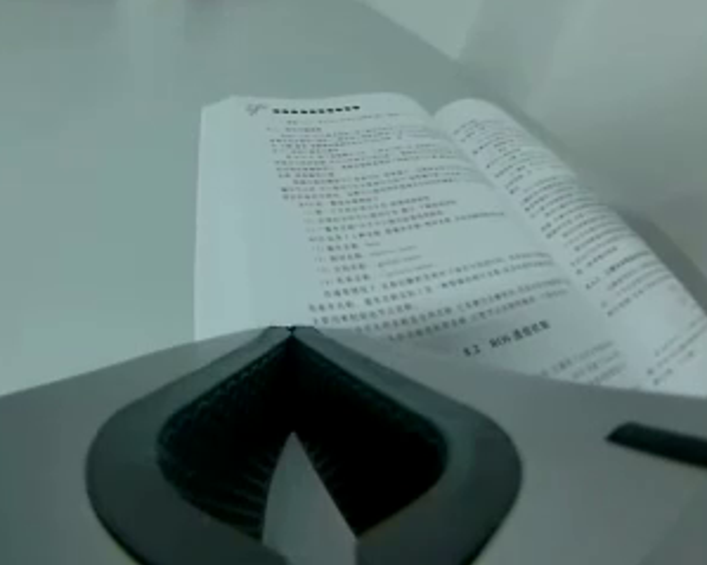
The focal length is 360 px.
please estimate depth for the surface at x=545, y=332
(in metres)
~0.148m
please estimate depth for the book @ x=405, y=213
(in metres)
~0.178m
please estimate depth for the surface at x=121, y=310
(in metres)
~0.115m
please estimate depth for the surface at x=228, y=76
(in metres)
~0.245m
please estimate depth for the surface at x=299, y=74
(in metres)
~0.289m
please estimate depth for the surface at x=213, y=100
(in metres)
~0.216m
